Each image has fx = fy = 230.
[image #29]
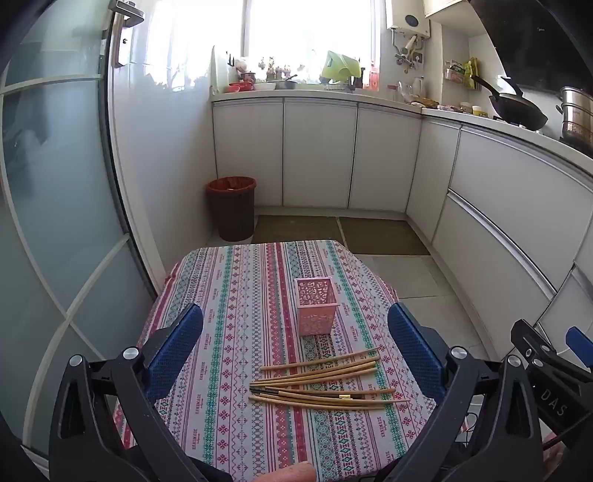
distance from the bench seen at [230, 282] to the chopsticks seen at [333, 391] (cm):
37.0
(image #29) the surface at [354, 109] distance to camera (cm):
105.3
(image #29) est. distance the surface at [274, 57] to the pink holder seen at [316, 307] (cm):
180.4
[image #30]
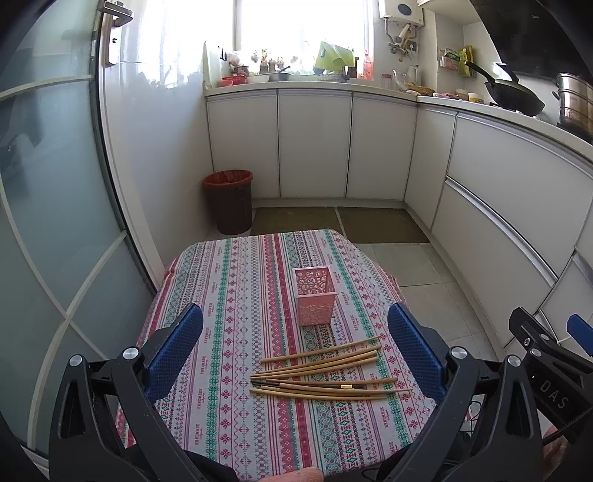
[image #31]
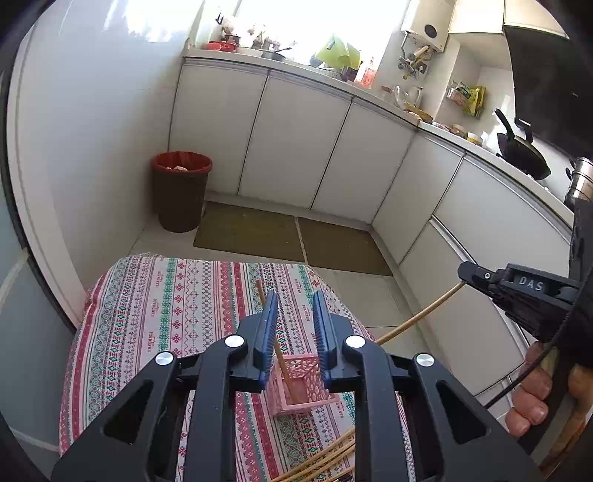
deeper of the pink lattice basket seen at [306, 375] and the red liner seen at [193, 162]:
red liner
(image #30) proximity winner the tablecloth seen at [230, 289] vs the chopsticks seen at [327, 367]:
chopsticks
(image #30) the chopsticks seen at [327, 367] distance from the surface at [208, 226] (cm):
105.5
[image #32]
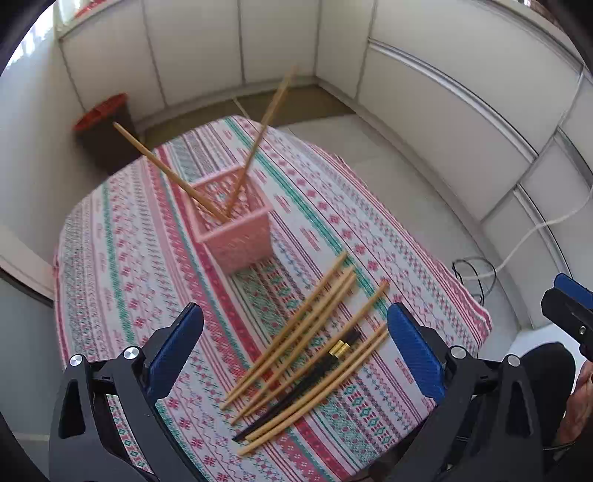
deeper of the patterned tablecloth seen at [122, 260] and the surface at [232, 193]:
patterned tablecloth seen at [122, 260]
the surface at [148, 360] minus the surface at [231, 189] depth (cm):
-18.2
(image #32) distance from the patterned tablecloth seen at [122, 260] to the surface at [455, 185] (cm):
88.0
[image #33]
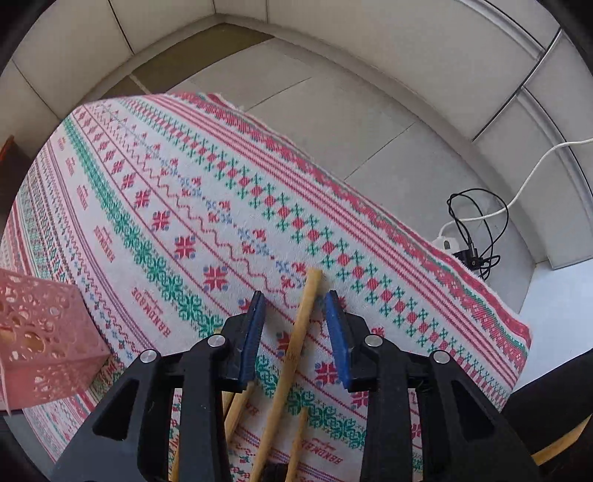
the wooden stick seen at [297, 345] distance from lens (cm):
11.5
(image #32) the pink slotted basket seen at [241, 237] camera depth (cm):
22.1
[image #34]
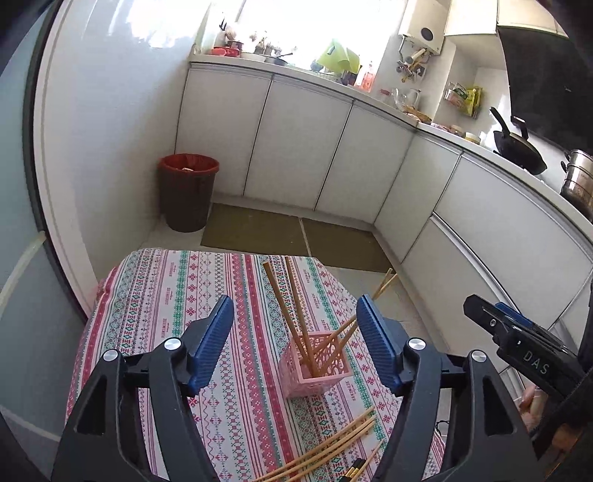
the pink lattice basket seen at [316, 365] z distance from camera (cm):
30.2
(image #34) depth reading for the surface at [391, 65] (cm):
120.0
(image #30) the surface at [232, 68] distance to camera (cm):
129.9
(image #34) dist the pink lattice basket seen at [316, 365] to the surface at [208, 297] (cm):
23.9
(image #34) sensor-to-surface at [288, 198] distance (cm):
121.6
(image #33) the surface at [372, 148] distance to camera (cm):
45.5
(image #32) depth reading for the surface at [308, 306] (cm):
25.9
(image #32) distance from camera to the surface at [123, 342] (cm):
21.9
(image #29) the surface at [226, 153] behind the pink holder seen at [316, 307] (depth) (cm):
80.8
